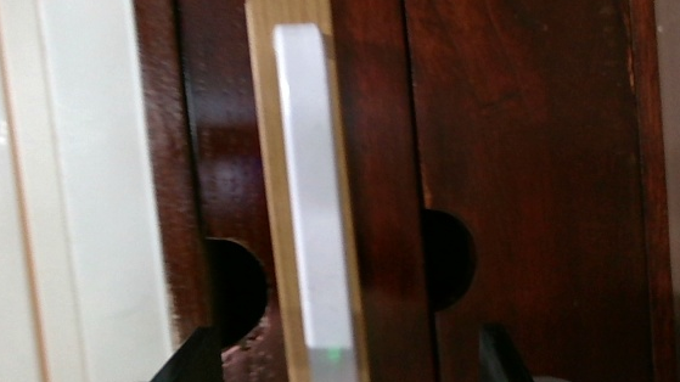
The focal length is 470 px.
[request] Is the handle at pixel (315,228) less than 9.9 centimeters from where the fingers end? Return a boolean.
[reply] True
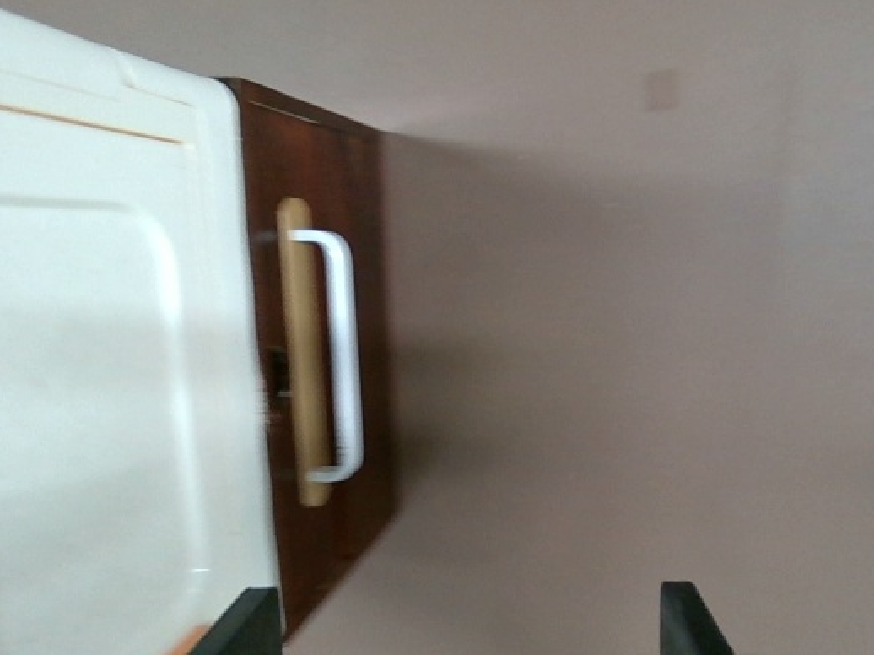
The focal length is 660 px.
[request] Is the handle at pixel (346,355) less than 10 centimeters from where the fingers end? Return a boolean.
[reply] False
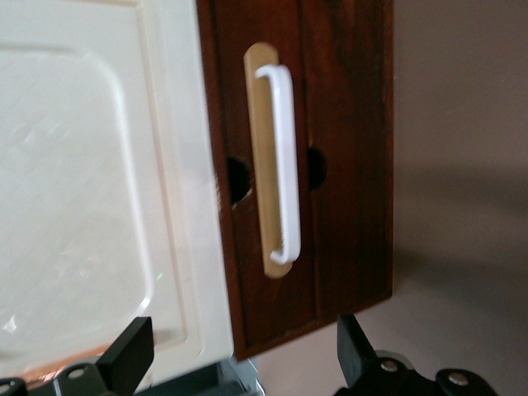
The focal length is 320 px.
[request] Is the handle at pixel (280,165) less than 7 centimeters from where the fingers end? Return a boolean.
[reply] False
